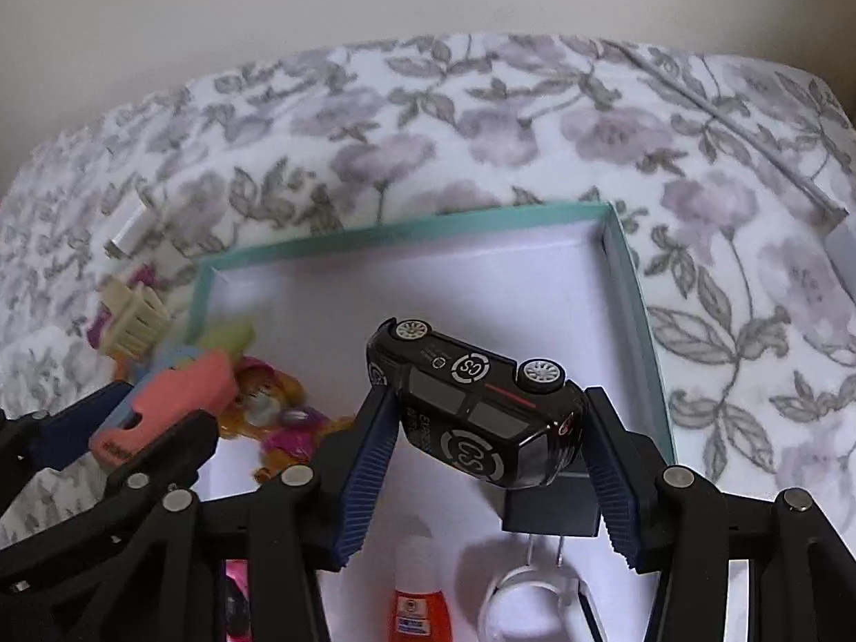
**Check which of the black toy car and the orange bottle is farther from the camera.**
Probably the orange bottle.

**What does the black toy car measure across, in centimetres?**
About 3.3 cm.

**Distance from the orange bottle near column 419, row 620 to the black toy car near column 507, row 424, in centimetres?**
Roughly 10.8 cm in a straight line.

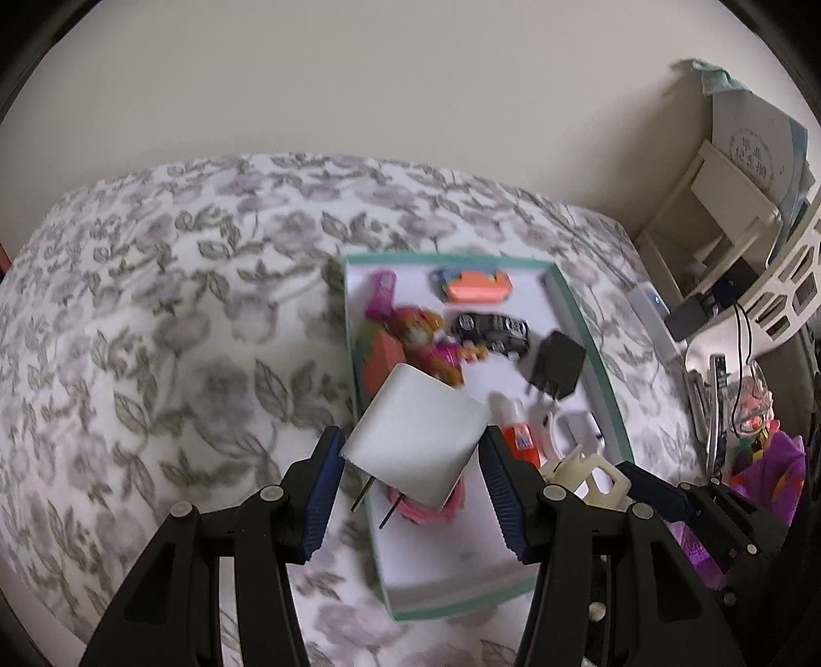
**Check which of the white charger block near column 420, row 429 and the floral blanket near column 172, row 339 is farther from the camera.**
Probably the floral blanket.

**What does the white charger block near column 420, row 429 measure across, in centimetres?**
About 4.0 cm.

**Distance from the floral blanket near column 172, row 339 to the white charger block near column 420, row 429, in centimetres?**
Roughly 25.9 cm in a straight line.

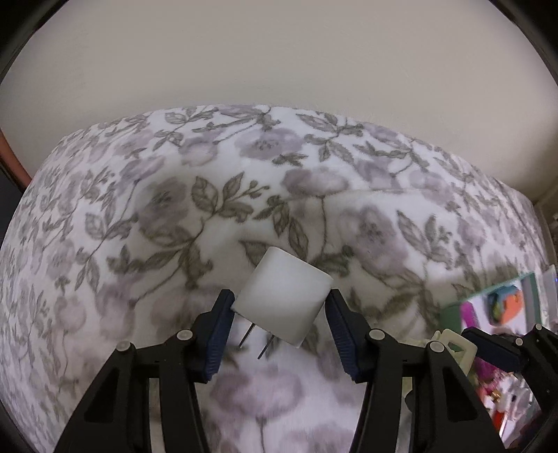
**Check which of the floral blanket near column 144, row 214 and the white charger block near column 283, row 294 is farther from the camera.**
Probably the floral blanket.

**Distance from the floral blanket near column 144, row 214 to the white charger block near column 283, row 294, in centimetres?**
Roughly 17.0 cm in a straight line.

